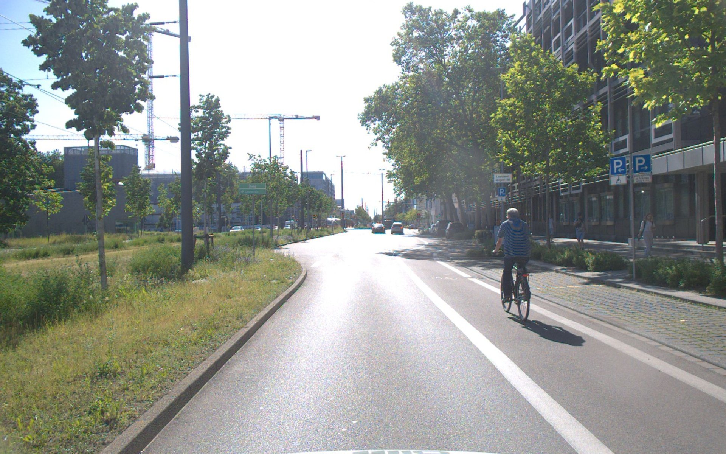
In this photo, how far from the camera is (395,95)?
4429 cm

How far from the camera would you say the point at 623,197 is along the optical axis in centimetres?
3525

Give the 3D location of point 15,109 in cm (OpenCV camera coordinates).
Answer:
(-3131, -956, 5406)

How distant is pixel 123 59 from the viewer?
11601 millimetres

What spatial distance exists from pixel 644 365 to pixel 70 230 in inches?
3229

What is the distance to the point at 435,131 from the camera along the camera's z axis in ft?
146

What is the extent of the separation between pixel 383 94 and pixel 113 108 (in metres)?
35.2

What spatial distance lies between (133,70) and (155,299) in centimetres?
392

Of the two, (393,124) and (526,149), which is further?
(393,124)

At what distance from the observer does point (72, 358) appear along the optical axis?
21.4 ft

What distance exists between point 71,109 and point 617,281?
1233 cm

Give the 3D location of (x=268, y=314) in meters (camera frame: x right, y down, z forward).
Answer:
(-1.64, 1.42, 9.97)

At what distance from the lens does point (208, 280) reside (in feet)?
49.1

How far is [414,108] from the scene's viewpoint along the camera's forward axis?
43960 mm

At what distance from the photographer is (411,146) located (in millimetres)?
48037

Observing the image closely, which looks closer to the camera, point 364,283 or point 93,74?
point 93,74

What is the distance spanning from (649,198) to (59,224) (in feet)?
225

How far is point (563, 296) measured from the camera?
1318 cm

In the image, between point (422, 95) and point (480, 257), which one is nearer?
point (480, 257)

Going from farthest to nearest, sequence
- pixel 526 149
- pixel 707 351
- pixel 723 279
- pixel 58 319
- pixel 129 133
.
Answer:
1. pixel 526 149
2. pixel 723 279
3. pixel 129 133
4. pixel 58 319
5. pixel 707 351

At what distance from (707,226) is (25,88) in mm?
58448

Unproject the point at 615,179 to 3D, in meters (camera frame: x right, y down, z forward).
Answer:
(6.19, -1.04, 15.33)

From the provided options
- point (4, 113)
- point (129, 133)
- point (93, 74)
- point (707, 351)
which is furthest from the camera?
point (4, 113)
